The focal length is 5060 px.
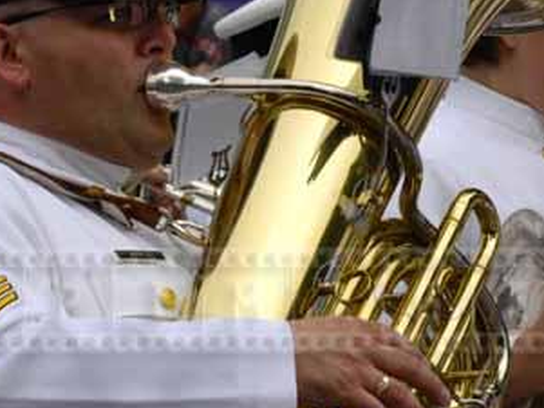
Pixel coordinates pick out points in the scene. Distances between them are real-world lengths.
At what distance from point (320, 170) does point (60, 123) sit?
528mm

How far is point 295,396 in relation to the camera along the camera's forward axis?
6.03 m

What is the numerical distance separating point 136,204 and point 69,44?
0.25m

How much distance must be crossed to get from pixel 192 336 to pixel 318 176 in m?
0.38

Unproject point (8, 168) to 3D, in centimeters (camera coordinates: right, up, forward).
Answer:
(-34, 5, 661)

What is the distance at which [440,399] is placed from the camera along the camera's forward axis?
20.7ft

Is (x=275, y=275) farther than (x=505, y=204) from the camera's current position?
No

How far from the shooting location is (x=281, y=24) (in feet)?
22.5

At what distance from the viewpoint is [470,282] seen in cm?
672

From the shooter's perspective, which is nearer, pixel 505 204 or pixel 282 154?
pixel 282 154

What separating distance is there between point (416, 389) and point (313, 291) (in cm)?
18

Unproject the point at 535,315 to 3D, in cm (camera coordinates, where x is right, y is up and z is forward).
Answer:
(39, -16, 746)

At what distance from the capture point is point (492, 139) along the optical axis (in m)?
8.59

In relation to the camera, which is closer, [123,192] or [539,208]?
[123,192]

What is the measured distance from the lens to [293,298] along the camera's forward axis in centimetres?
621

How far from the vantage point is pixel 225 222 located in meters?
6.29

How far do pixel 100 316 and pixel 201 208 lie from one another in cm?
57

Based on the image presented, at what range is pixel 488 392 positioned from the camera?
22.3 feet

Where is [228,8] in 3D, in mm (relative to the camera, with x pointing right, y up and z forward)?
(-192, 869, 22457)

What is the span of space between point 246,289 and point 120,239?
593 mm

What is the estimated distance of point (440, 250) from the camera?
21.7 feet
